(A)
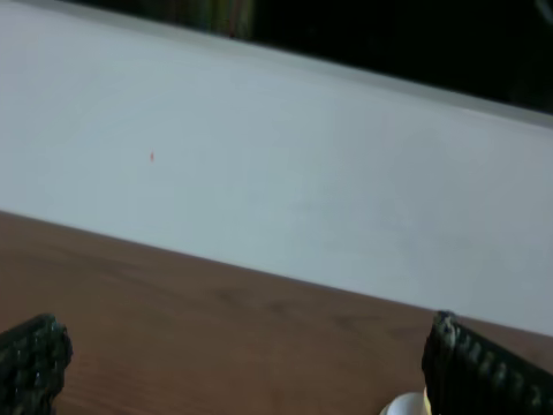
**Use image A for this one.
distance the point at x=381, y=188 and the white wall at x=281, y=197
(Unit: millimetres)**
170 millimetres.

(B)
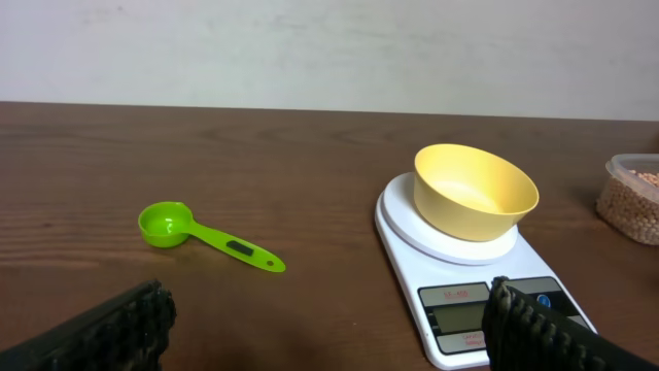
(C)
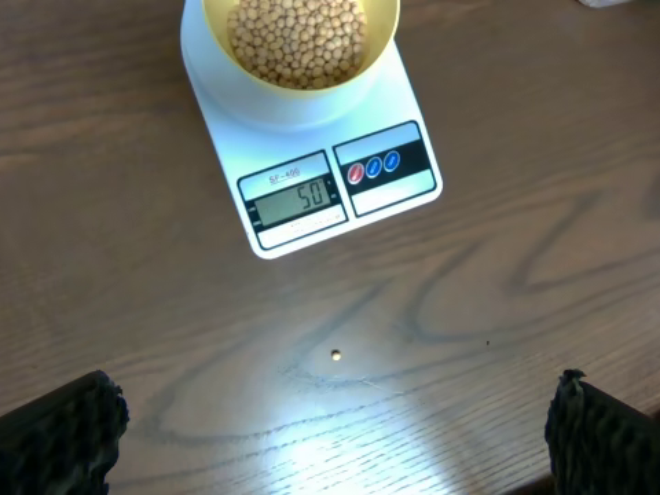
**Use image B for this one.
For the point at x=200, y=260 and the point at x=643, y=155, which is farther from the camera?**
The point at x=643, y=155.

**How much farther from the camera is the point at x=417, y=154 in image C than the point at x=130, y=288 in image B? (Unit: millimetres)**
65 millimetres.

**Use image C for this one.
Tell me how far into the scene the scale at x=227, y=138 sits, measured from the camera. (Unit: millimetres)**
318 millimetres.

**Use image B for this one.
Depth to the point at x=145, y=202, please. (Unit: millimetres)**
357 millimetres.

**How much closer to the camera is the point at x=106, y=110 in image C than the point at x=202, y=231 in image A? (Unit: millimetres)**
333 millimetres.

